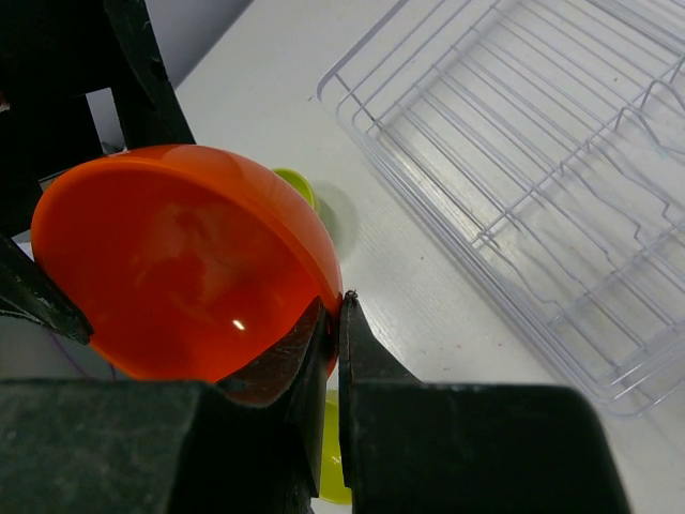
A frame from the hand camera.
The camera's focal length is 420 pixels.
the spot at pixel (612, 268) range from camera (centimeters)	39.9
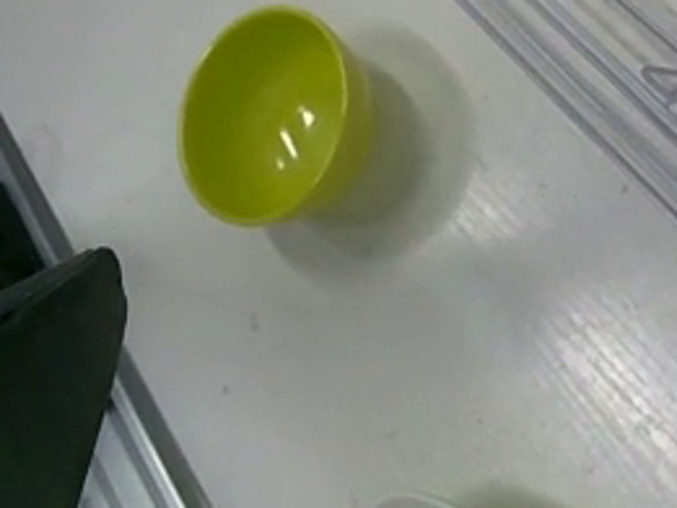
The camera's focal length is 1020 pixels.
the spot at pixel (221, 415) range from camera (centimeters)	58.1
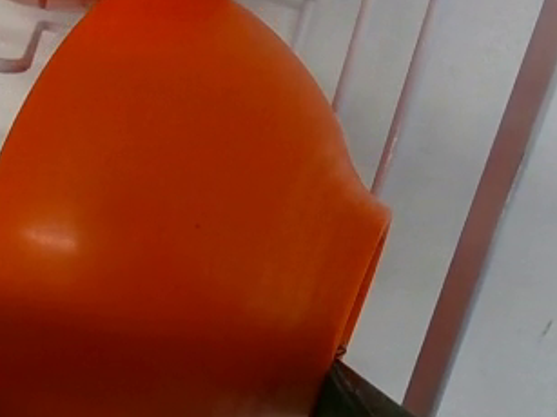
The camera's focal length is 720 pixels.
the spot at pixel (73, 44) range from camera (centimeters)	11.7
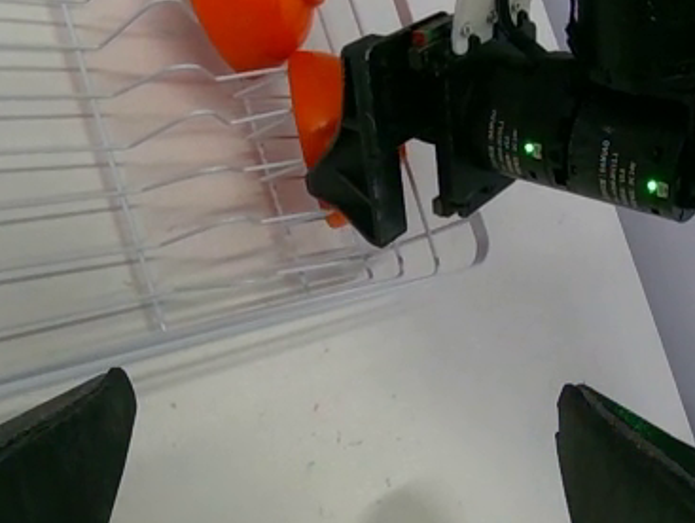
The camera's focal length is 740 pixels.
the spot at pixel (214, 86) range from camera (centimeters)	52.2
